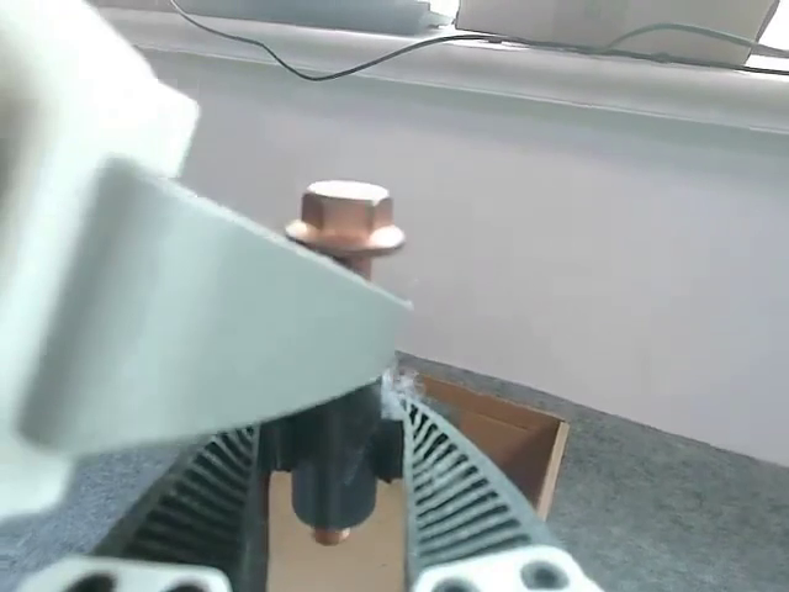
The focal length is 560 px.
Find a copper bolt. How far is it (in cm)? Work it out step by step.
Pixel: (347, 222)
Edges: (304, 196), (400, 246)
Size in pixels = √((400 - 304)² + (246 - 196)²) = 108 px
True size ≈ 1.8 cm
Distance from the camera = focal length × true size / size in pixels = 560 × 1.8 / 108 = 9.3 cm
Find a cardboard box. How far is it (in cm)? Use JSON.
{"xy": [524, 438], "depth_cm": 37.3}
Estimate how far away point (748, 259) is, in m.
0.361
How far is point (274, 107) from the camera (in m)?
0.471
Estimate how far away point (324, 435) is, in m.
0.102
